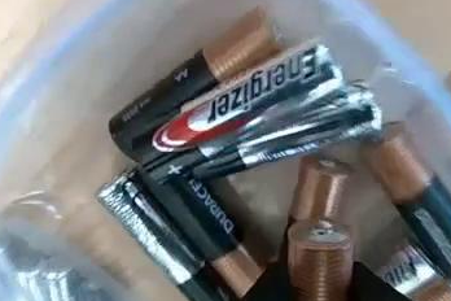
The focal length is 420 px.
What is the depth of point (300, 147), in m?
0.111
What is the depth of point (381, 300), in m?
0.082
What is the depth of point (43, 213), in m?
0.152
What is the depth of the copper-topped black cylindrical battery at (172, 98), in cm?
11.6
